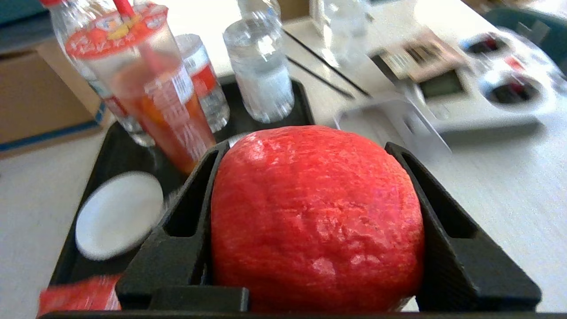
<question>How far off is the point at 198,130 from whoever took this picture (metres)? No need to be exact. Answer in JSON.</question>
<answer>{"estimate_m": 0.33}</answer>
<question>How far is the point at 393,115 to the point at 167,131 (metres)? No need to be exact. Answer in JSON.</question>
<answer>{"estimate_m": 0.29}</answer>
<question>Please compute the straight-line distance between the point at 172,70 and the point at 448,181. (Unit: metres) No need to be exact. Answer in JSON.</question>
<answer>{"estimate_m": 0.32}</answer>
<question>the depth at the point at 448,181 (metres)? No need to be exact. Answer in JSON.</question>
<answer>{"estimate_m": 0.33}</answer>
<question>Camera-to-point at 175,144 range (metres)? No need to be exact. Answer in JSON.</question>
<answer>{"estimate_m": 0.33}</answer>
<question>Depth estimate for the point at 393,115, please. (Unit: metres) No need to be exact. Answer in JSON.</question>
<answer>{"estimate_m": 0.39}</answer>
<question>Is it more than 0.2 metres from the camera to the point at 176,134? Answer in JSON.</question>
<answer>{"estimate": true}</answer>
<question>If I'm looking through this camera, how far away is the point at 167,131 (metres)? No need to be exact. Answer in JSON.</question>
<answer>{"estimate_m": 0.31}</answer>
